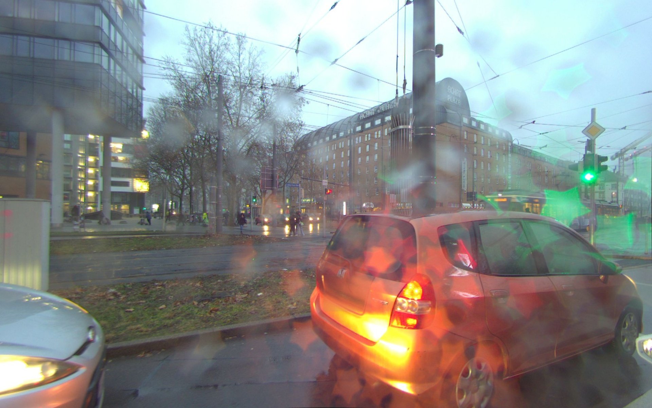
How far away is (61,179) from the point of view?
2924cm

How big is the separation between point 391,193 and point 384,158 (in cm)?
64

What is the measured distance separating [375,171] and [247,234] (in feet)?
49.5

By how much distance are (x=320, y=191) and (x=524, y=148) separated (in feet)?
41.1

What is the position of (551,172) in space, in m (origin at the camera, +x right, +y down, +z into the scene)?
(7.27, -1.06, 10.87)

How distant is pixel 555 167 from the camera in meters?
10.8

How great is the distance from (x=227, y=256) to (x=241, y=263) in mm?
1612

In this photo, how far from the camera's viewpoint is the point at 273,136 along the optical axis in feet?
126

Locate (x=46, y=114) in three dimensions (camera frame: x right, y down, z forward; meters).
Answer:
(-26.54, -8.34, 31.45)

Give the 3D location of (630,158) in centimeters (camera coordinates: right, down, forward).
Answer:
(881, -135, 977)

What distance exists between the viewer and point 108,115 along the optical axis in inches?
1243

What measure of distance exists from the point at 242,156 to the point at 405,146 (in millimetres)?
34523

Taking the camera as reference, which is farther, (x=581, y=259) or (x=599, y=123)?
(x=599, y=123)

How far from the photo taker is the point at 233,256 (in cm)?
1122

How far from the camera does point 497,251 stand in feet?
9.96

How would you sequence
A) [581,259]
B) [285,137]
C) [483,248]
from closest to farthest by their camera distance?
1. [483,248]
2. [581,259]
3. [285,137]

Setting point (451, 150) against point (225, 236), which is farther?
point (451, 150)

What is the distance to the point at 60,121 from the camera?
95.1ft

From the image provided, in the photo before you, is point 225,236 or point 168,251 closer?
point 168,251

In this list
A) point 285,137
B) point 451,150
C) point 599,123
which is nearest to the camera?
point 599,123

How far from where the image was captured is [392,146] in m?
6.42

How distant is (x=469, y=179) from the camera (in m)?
72.9

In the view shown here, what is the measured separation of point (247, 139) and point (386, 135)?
31191 mm
